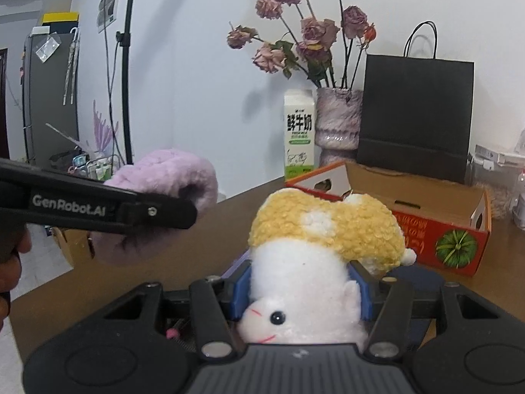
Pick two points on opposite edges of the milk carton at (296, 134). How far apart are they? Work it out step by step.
True size ≈ 6.9 cm
Edges: (284, 134), (314, 134)
Size in the image = 314 - 284 = 30 px
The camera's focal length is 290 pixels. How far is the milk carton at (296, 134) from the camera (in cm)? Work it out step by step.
Depth = focal length × true size / size in the image = 290 × 6.9 / 30 = 66.7 cm
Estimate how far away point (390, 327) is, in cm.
6.4
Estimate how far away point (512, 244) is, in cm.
40.5
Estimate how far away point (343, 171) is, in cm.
62.8
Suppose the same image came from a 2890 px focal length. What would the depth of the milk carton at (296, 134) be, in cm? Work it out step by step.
Depth = focal length × true size / size in the image = 2890 × 6.9 / 30 = 664.7 cm
